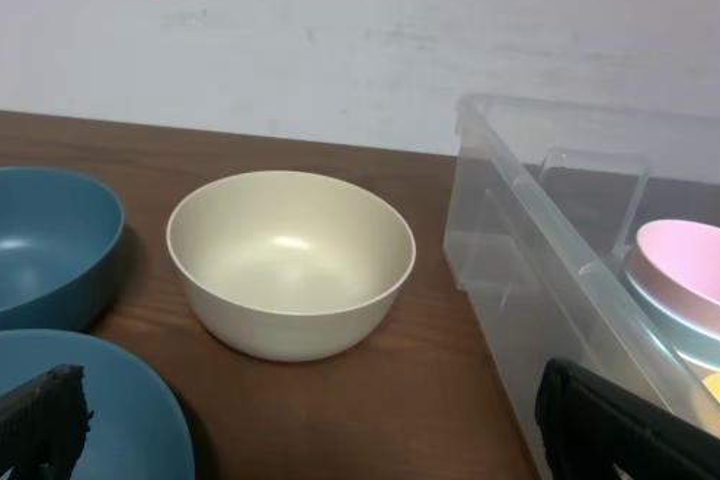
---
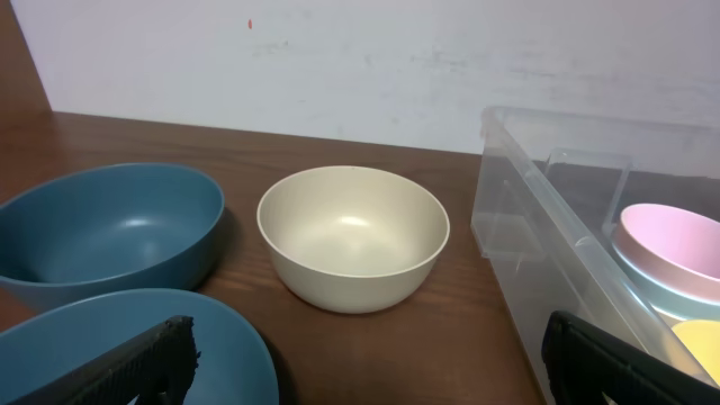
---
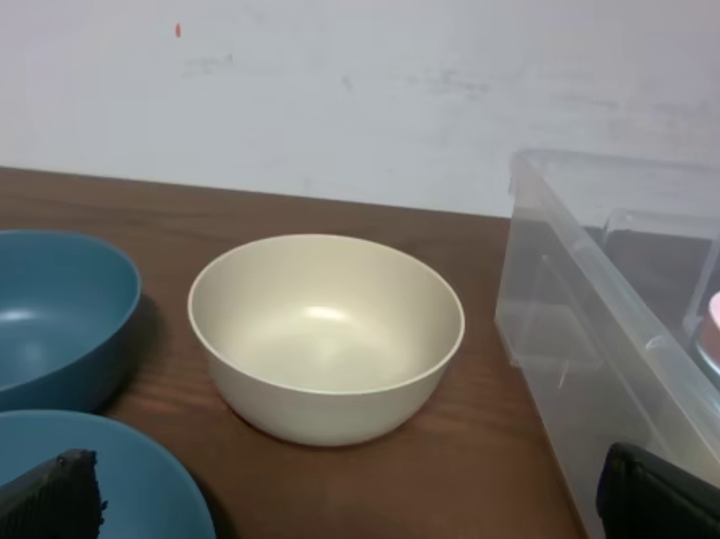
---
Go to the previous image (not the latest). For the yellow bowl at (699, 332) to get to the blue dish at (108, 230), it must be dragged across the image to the left.
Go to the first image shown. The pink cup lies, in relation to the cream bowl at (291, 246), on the right side of it in the image.
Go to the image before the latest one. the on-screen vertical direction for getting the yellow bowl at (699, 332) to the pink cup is up
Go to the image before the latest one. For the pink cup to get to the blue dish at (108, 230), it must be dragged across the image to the left.
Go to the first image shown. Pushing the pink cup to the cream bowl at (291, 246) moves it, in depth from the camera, farther
